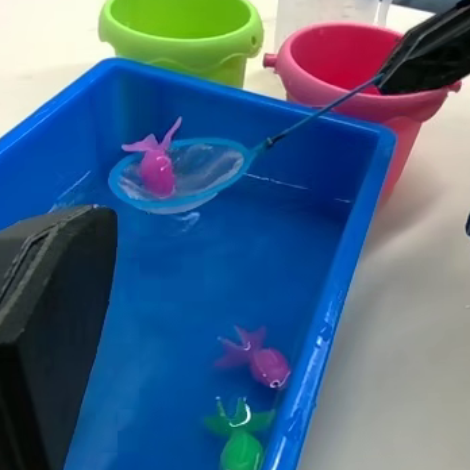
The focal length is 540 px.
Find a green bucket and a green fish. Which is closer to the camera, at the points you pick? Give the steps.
Green bucket: at (192, 27), depth: about 44.3 cm
Green fish: at (243, 451), depth: about 23.6 cm
Comparison: 23.6 < 44.3
Closer to the camera: green fish
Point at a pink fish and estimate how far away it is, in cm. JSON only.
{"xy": [270, 370], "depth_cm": 26.8}
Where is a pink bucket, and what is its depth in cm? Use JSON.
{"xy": [327, 60], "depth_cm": 41.2}
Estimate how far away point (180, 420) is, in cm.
24.8
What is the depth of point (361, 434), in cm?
26.1
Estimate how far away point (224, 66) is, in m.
0.37
